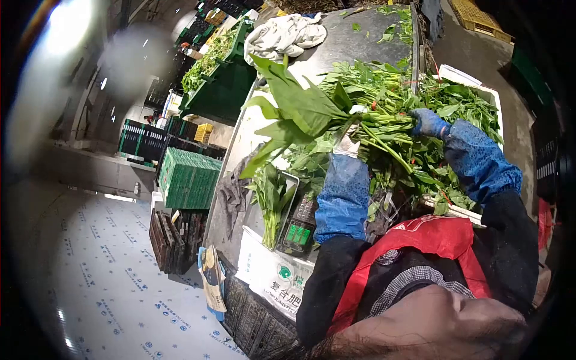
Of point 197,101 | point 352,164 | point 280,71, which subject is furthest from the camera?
point 197,101

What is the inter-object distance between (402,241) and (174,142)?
2.193 meters

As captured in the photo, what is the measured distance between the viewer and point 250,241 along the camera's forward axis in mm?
1026

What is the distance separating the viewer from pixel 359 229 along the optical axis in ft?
1.325

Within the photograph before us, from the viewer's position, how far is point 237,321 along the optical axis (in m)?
0.961

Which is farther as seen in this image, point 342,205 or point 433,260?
point 342,205

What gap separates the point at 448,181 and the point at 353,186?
0.505 meters

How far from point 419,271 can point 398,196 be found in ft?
1.789

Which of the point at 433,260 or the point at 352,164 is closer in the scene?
the point at 433,260

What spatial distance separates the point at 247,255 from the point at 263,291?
242mm

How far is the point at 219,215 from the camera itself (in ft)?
4.273

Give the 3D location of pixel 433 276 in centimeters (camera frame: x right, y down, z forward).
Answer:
(17.9, 11.8, 14.9)

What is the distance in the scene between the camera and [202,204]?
1593 millimetres

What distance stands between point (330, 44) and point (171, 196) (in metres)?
1.637

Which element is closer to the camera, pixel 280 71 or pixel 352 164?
pixel 280 71

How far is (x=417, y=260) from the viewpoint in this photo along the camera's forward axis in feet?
0.611

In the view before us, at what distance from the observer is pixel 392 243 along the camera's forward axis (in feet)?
0.759

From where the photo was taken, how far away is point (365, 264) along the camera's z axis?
0.256 meters

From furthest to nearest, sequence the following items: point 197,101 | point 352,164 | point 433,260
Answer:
point 197,101 → point 352,164 → point 433,260

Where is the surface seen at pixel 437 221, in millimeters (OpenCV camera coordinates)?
(254, 71, 231)

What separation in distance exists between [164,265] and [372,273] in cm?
193.7

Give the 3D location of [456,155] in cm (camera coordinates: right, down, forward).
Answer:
(36.2, -5.2, 27.0)

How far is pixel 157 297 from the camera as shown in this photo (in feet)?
3.699
